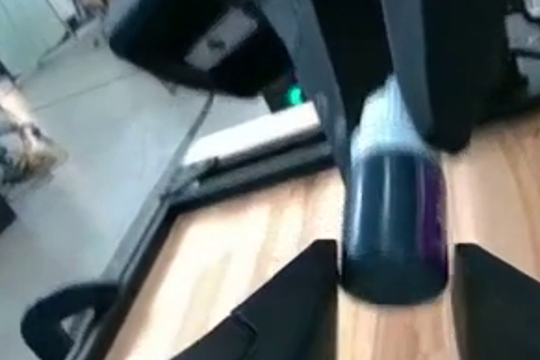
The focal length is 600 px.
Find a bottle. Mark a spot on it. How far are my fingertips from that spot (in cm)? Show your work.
Where the fingertips would meet: pixel (406, 274), depth ~ 11.0 cm
Bottle: pixel (394, 208), depth ~ 10.0 cm
Ahead = object depth - fingertip depth = 10.0 - 11.0 = -1.0 cm
Right of the fingertips ~ -0.3 cm
Down from the fingertips ~ -1.3 cm
Distance = sqrt(ahead**2 + right**2 + down**2) = sqrt((-1.0)**2 + (-0.3)**2 + (-1.3)**2) = 1.7 cm
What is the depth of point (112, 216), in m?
3.201
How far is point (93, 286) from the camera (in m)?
0.541
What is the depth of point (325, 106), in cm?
13.0
